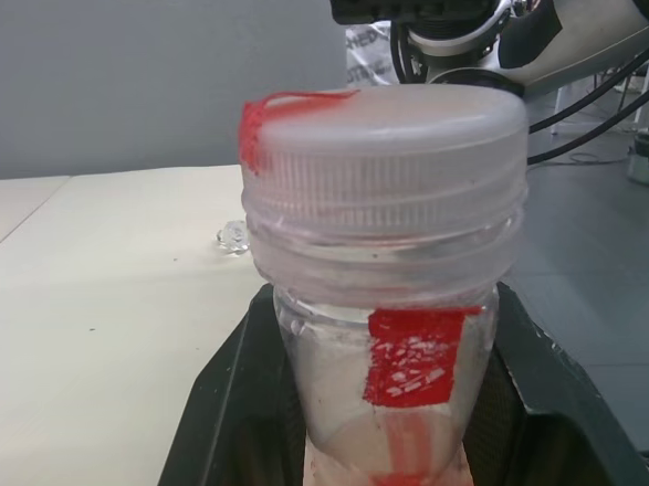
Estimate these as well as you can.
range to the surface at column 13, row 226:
482 mm
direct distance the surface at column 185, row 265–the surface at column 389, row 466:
359 mm
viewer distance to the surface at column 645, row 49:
246 mm
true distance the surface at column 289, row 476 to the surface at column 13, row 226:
539 mm
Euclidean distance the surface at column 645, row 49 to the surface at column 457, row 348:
283 mm
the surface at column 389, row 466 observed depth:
63 mm
